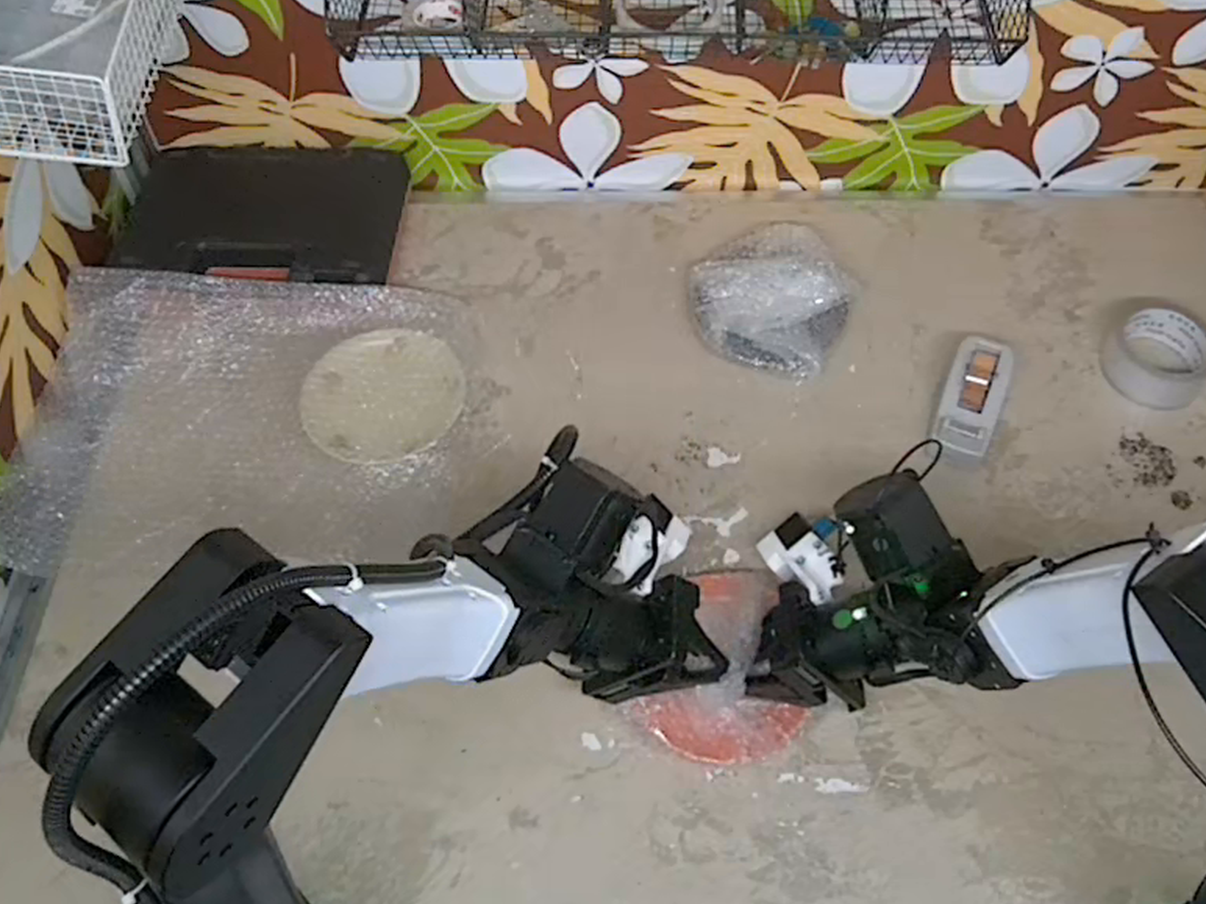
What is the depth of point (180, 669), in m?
0.536
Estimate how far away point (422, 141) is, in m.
1.219
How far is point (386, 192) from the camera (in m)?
1.194
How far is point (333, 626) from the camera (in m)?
0.495
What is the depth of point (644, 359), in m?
1.092
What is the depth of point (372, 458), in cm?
99.5
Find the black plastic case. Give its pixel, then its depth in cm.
(296, 213), 121.0 cm
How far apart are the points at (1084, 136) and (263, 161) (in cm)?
87.3
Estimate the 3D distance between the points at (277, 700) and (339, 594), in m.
0.072
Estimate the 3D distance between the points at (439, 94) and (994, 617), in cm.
75.5
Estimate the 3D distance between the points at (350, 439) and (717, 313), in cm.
35.8
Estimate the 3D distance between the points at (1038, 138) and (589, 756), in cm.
78.0
